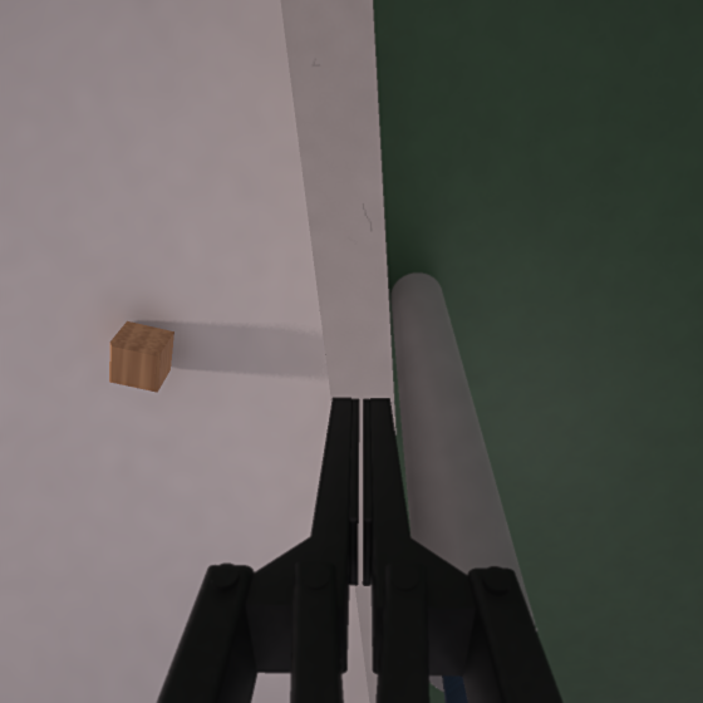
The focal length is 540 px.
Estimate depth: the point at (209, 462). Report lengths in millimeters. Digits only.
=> 330
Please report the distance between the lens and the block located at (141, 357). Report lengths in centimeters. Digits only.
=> 26.3
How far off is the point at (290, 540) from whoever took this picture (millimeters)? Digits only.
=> 364
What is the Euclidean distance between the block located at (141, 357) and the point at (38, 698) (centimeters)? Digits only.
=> 40.8
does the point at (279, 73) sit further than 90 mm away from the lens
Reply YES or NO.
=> YES
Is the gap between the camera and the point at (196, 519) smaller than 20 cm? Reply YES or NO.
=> NO
